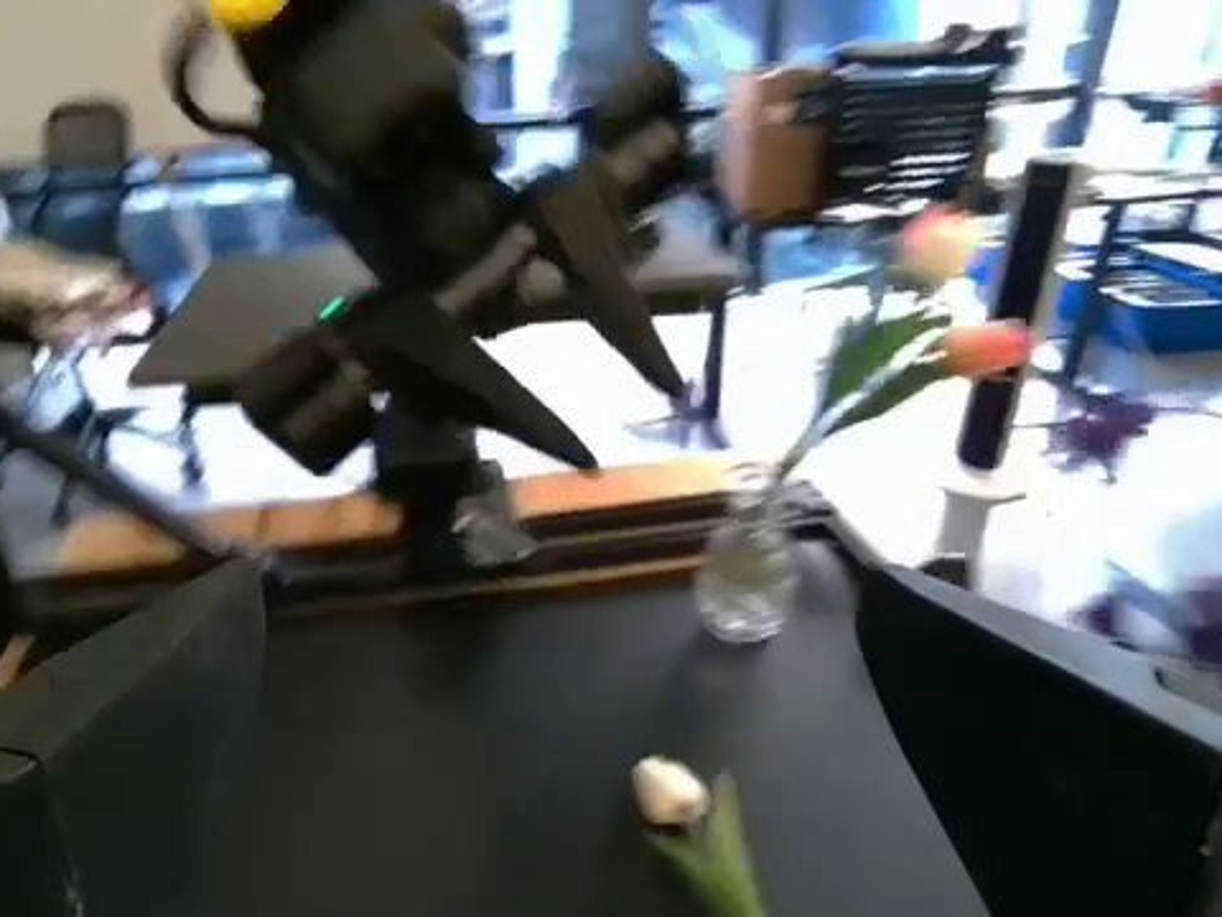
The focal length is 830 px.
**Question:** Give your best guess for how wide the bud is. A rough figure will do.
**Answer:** 0.05 m

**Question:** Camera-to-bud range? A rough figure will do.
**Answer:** 0.51 m

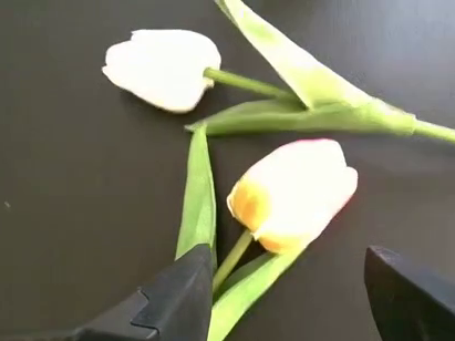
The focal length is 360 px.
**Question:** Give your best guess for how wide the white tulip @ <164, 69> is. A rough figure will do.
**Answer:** 0.04 m

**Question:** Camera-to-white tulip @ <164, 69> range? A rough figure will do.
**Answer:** 0.15 m

